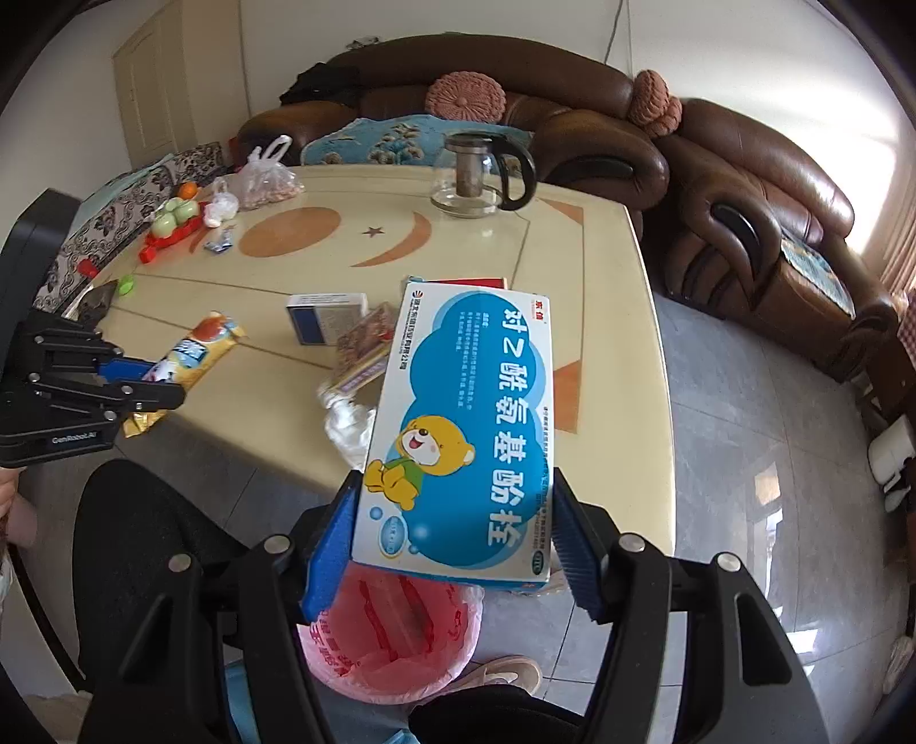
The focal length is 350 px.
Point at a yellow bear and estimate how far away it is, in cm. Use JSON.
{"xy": [443, 447], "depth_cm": 10.8}
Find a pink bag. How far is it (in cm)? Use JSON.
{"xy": [390, 636], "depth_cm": 54.5}
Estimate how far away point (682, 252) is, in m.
1.046
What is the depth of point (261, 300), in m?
0.430
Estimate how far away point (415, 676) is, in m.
0.356
